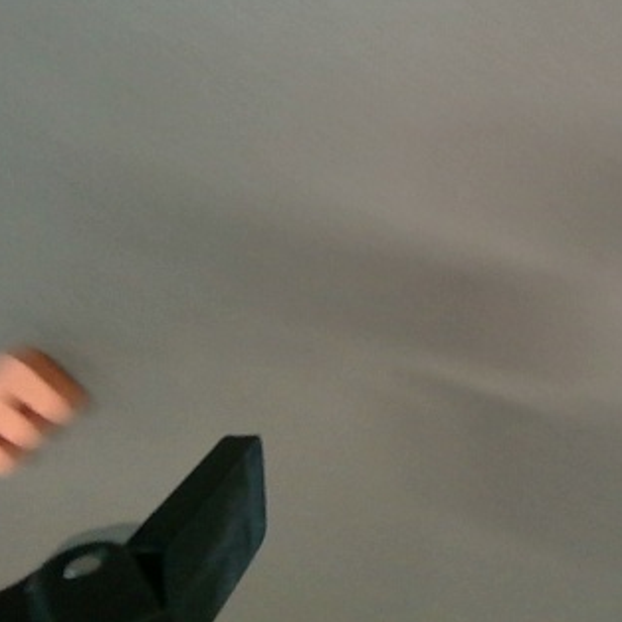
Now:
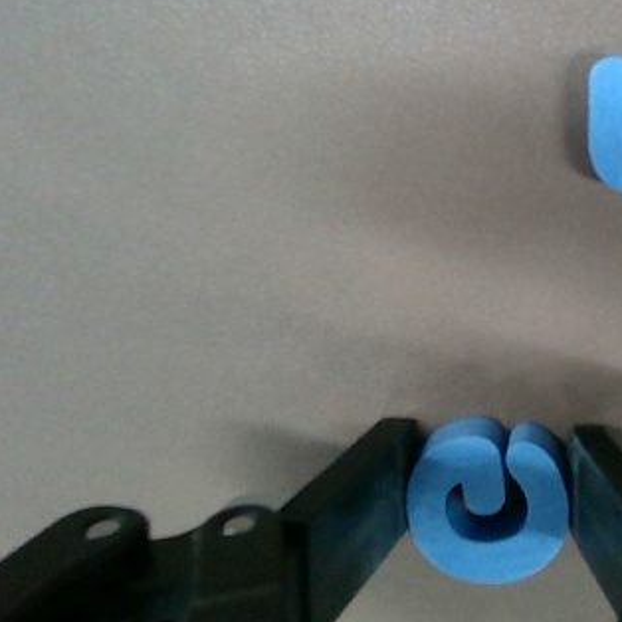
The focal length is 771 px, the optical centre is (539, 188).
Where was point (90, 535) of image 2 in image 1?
on the gripper
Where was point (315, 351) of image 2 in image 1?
out of view
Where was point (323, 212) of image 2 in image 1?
out of view
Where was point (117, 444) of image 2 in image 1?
out of view
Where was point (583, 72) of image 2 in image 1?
out of view
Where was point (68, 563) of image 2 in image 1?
on the gripper
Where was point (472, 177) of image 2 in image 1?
out of view
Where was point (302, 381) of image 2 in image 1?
out of view
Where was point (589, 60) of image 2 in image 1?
out of view
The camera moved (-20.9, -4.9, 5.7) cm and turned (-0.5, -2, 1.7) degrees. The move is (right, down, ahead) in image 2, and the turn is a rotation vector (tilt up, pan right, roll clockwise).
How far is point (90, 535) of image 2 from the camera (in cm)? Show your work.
Same point in image 1: it moves with the camera, so can't triangulate
Estimated depth ~ 10.9 cm
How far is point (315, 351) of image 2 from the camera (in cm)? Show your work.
Same point in image 1: out of view, so can't triangulate
Estimated depth ~ 15.0 cm
